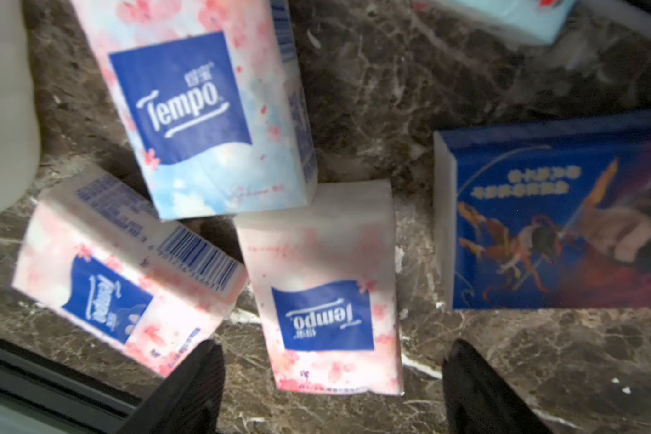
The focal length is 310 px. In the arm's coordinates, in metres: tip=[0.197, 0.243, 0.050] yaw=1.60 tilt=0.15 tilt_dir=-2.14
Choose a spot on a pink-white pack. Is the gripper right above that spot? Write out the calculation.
Pink-white pack: pixel (321, 288)
Where the gripper would land: (335, 316)
Error right in the picture ≈ -0.005 m
Error up in the picture ≈ 0.011 m
Picture right, in the arm's axes = (cos(yaw), sin(yaw)) = (cos(1.60), sin(1.60)) = (-0.029, 1.000)
Picture up, in the arm's axes = (-sin(yaw), cos(yaw)) = (-1.000, -0.029)
Move = error right × picture right + error up × picture up = -0.005 × (-0.029, 1.000) + 0.011 × (-1.000, -0.029) = (-0.011, -0.005) m
Goal = tip + move = (0.197, 0.243) + (-0.011, -0.005) = (0.186, 0.238) m
Distance to move = √((-0.011)² + (-0.005)²) = 0.012 m
Lined up (within 0.02 m)? 0.012 < 0.02, so yes
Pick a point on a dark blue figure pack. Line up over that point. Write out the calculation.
Dark blue figure pack: pixel (598, 215)
Where the gripper would land: (335, 316)
Error right in the picture ≈ 0.071 m
Error up in the picture ≈ 0.043 m
Picture right, in the arm's axes = (cos(yaw), sin(yaw)) = (cos(1.60), sin(1.60)) = (-0.029, 1.000)
Picture up, in the arm's axes = (-sin(yaw), cos(yaw)) = (-1.000, -0.029)
Move = error right × picture right + error up × picture up = 0.071 × (-0.029, 1.000) + 0.043 × (-1.000, -0.029) = (-0.045, 0.070) m
Goal = tip + move = (0.197, 0.243) + (-0.045, 0.070) = (0.152, 0.313) m
Distance to move = √((-0.045)² + 0.070²) = 0.083 m
Already lined up (within 0.02 m)? 0.083 ≥ 0.02, so no
